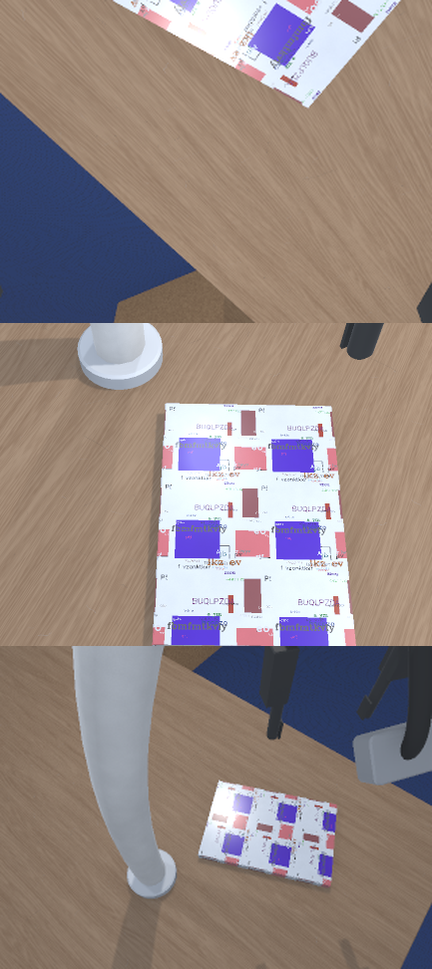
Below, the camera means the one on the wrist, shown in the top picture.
camera to pixel (113, 132) distance pls
[centimeters] Answer in JSON. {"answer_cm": 45.9}
Check which of pixel (166, 154) and pixel (224, 267) is farther from the camera. Answer in JSON. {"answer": "pixel (224, 267)"}
When you look at this photo, can you tell me which of the two, pixel (169, 25) or pixel (106, 156), is positioned farther away from the camera that took it? Answer in JSON. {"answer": "pixel (106, 156)"}
Give me the range from the camera to pixel (378, 248). [centimeters] Answer in JSON. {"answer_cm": 55.7}
How far from the camera would you say pixel (355, 159) is, in centimeters? Answer in JSON. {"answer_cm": 47.2}
how far is pixel (166, 154) from pixel (355, 159) in real life
[centimeters] Answer in JSON. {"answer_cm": 19.3}
